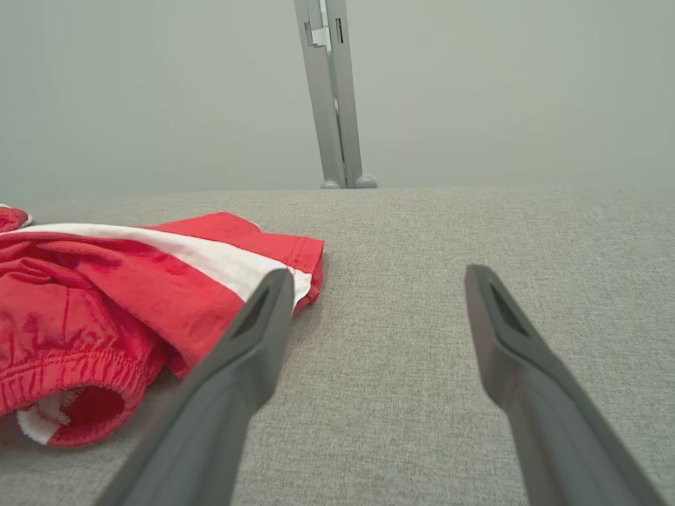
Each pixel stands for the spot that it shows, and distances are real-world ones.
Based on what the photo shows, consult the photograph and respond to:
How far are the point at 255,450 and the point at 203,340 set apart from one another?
0.190 feet

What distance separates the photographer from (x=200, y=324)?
221mm

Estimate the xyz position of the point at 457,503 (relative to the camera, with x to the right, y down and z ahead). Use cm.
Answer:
(4.9, 10.3, 17.4)

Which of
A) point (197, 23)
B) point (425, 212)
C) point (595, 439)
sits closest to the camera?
point (595, 439)

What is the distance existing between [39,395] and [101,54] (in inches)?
29.31

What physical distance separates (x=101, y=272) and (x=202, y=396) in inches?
7.21

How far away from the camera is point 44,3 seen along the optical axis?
2.370 ft

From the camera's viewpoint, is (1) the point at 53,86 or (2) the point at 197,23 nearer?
(2) the point at 197,23

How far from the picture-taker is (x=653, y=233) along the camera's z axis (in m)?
0.312

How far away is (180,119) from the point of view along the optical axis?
78.8 cm

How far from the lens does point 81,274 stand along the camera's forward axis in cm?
22.7

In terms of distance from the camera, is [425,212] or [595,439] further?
[425,212]

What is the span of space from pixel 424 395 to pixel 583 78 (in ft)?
2.005

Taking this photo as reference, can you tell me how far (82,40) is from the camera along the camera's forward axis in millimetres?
746

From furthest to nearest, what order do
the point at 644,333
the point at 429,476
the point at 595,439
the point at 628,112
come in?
the point at 628,112 → the point at 644,333 → the point at 429,476 → the point at 595,439

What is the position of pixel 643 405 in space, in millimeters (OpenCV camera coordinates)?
(145, 73, 196)

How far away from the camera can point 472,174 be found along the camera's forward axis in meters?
0.736

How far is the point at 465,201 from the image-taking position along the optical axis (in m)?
0.397

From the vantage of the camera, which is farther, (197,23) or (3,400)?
(197,23)

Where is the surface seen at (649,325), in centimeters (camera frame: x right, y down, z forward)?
(17.8, 4.2, 23.5)

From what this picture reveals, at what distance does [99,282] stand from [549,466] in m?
0.220

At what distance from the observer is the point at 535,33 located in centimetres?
59.7

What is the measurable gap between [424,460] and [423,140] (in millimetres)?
612
